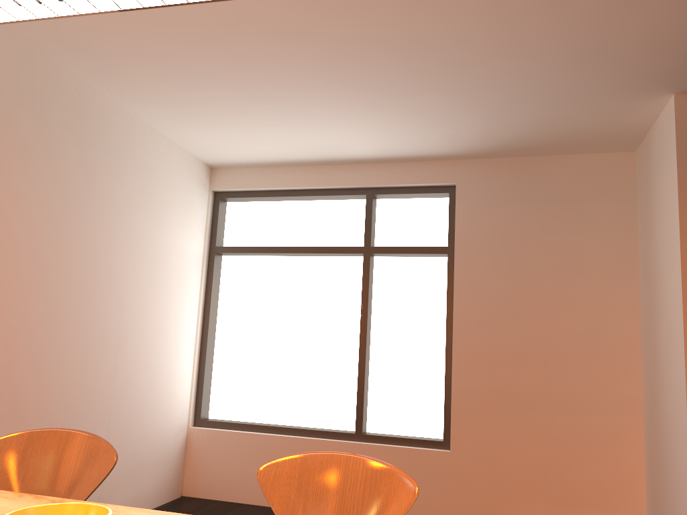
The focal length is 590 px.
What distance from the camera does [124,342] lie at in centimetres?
438

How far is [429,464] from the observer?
4.73 metres

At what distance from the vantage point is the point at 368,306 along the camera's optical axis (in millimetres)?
5181

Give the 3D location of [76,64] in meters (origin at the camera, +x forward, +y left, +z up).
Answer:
(3.70, 1.66, 1.20)

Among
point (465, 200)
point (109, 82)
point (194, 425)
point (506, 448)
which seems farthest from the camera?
point (194, 425)

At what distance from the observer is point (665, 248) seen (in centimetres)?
383

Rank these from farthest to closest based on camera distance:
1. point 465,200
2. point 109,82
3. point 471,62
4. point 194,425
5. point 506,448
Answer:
point 194,425
point 465,200
point 506,448
point 109,82
point 471,62

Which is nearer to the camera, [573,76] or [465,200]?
[573,76]

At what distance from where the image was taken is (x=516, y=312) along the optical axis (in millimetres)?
4746

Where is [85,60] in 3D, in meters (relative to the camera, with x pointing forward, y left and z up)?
(3.64, 1.58, 1.21)

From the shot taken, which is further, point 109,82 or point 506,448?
point 506,448

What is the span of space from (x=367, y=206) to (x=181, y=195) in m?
1.63

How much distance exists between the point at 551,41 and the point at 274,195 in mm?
3033

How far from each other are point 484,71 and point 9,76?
2.71 metres

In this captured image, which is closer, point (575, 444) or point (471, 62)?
point (471, 62)

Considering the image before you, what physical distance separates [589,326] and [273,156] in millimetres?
2972

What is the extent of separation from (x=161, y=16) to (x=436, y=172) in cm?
272

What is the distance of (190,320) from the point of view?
17.5ft

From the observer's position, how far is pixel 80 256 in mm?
3907

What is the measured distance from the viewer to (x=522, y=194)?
16.0 ft

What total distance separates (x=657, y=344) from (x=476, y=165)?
1.98 m

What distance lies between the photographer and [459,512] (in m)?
4.61

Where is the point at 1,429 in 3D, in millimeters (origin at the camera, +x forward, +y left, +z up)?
(3294, 1896, -953)
